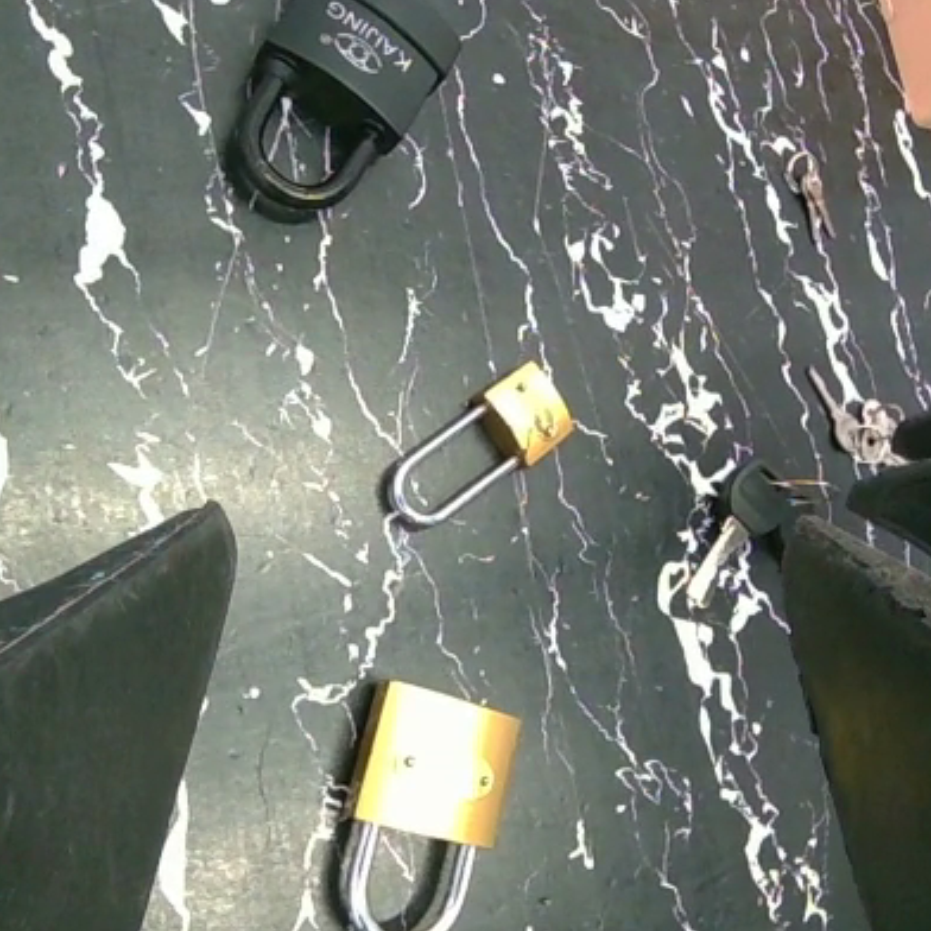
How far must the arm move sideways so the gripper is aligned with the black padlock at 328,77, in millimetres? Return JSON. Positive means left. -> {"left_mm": 58}
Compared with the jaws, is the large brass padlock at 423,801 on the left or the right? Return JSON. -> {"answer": "left"}
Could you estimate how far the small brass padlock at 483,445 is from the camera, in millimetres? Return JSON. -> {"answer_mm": 323}
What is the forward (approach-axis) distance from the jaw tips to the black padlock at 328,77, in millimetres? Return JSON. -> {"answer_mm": 190}
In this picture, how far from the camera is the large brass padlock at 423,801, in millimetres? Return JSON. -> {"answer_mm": 266}
